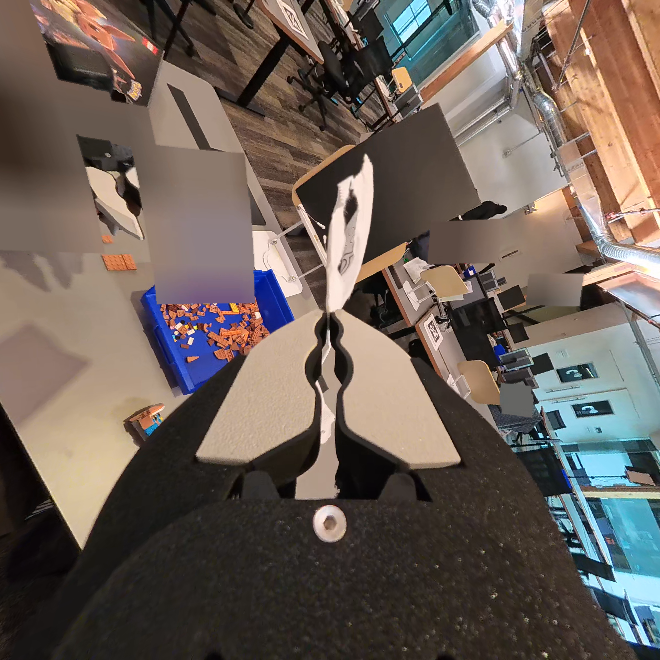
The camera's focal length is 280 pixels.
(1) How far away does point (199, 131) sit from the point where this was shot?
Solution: 829 millimeters
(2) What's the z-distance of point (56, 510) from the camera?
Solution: 383 millimeters
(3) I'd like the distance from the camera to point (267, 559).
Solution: 45 millimeters
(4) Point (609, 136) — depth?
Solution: 4669 millimeters
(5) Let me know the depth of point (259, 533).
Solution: 48 millimeters
